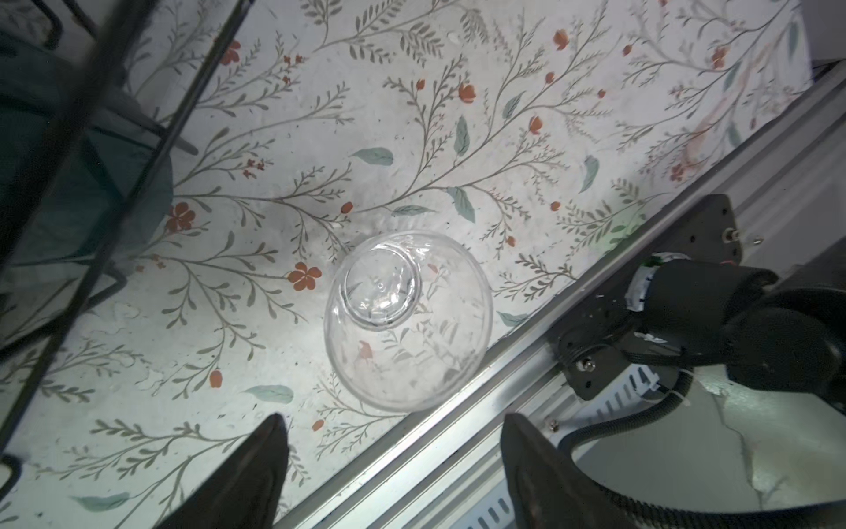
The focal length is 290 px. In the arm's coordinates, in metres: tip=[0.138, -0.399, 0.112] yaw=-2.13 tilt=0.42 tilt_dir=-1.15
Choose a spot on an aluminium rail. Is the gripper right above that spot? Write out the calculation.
Aluminium rail: at (457, 440)
Spot straight below the gripper: (356, 323)
Error right in the image ≈ 0.077 m
Error up in the image ≈ -0.093 m
Image right, in the arm's axes = (cos(yaw), sin(yaw)) = (cos(-2.13), sin(-2.13)) = (-0.531, -0.848)
Image up, in the arm's axes = (-sin(yaw), cos(yaw)) = (0.848, -0.531)
Move = error right × image right + error up × image up = 0.077 × (-0.531, -0.848) + (-0.093) × (0.848, -0.531) = (-0.120, -0.016) m
Goal = tip + move = (0.138, -0.399) + (-0.120, -0.016) = (0.018, -0.415) m
Distance to move = √((-0.120)² + (-0.016)²) = 0.121 m
Lined up (within 0.02 m)? 0.121 ≥ 0.02, so no
